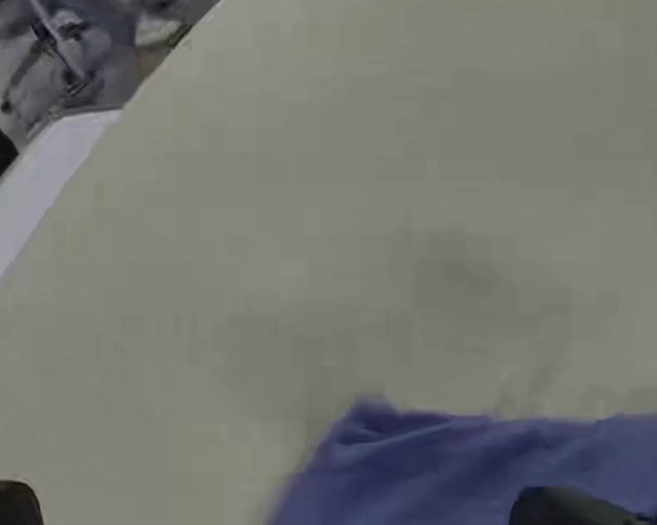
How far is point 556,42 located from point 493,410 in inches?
14.63

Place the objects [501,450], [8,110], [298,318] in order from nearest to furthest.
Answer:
[501,450] → [298,318] → [8,110]

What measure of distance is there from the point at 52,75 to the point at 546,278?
2.224 m

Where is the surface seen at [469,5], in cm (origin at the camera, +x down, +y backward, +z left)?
(-29.6, -48.4, -16.9)

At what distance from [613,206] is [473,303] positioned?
13.2 cm

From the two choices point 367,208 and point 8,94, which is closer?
point 367,208

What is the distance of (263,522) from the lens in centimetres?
24.0

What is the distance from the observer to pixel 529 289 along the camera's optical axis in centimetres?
28.5

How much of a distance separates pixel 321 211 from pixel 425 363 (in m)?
0.143

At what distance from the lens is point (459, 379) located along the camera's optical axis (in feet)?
0.870

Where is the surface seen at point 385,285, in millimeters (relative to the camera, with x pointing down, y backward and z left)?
(15, -311, -38)

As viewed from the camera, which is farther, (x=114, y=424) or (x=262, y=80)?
(x=262, y=80)

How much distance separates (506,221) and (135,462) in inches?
11.81

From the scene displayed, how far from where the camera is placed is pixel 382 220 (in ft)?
1.116

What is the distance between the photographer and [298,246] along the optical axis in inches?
13.54

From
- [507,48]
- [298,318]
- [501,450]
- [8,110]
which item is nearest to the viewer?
[501,450]

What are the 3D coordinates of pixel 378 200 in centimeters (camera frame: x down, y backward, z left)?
(-4.6, -35.1, -3.8)

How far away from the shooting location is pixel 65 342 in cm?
34.4

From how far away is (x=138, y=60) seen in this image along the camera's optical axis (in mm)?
1618

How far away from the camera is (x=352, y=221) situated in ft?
1.136

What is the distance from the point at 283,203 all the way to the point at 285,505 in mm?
225

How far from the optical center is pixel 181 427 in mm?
284
